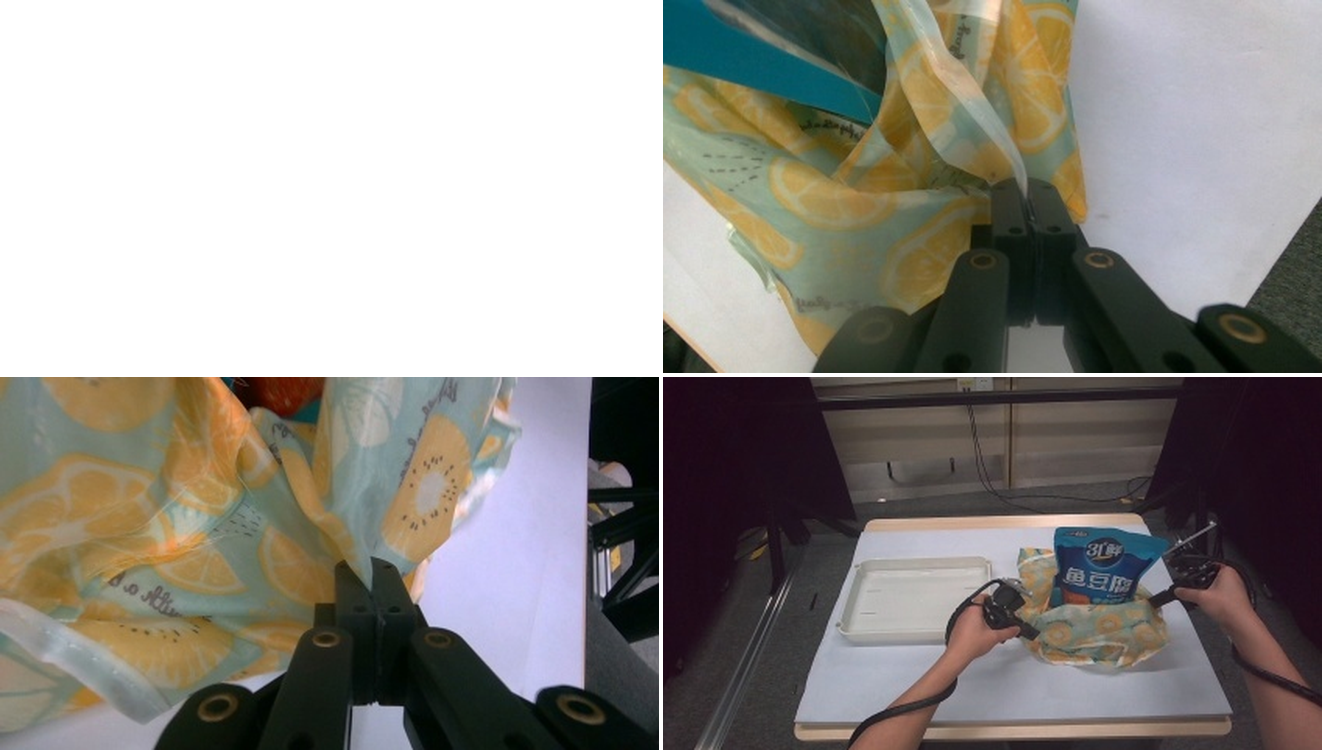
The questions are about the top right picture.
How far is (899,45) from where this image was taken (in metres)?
0.107

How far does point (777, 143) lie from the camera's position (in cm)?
11.2

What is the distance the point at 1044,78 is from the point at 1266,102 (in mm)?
120

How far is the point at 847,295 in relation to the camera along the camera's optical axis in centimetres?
9.9

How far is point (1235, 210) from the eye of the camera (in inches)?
6.38

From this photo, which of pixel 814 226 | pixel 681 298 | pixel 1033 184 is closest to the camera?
pixel 814 226

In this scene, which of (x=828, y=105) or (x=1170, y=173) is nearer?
(x=828, y=105)

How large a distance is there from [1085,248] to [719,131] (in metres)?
0.110

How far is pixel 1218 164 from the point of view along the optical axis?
16.5 centimetres

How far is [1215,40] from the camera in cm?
16.8

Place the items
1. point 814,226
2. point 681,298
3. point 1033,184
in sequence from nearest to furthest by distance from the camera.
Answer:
point 814,226
point 1033,184
point 681,298

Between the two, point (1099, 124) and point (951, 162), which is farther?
point (1099, 124)

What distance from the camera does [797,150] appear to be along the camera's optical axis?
0.115m

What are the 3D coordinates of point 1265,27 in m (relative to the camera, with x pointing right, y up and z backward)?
(0.134, 0.078, -0.164)

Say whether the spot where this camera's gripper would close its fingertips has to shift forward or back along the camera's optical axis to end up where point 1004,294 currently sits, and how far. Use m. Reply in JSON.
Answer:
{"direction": "back", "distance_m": 0.051}

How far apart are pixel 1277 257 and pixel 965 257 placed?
0.164 metres

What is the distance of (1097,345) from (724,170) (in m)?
0.108

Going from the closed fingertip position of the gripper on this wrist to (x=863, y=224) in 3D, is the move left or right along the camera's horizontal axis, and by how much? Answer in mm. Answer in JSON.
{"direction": "left", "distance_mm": 45}

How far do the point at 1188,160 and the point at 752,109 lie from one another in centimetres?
18.6

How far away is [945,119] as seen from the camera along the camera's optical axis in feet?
0.352

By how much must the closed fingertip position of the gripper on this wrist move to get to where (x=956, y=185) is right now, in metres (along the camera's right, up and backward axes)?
(-0.022, 0.007, -0.014)

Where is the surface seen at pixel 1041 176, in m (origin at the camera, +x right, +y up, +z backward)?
(0.020, 0.004, -0.136)

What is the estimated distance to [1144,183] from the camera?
171 millimetres

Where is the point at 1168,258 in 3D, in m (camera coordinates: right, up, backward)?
(0.088, -0.036, -0.166)

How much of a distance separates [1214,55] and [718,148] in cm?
21.1

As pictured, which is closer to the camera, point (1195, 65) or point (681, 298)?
point (1195, 65)

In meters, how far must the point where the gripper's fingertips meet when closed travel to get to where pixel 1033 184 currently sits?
0.010
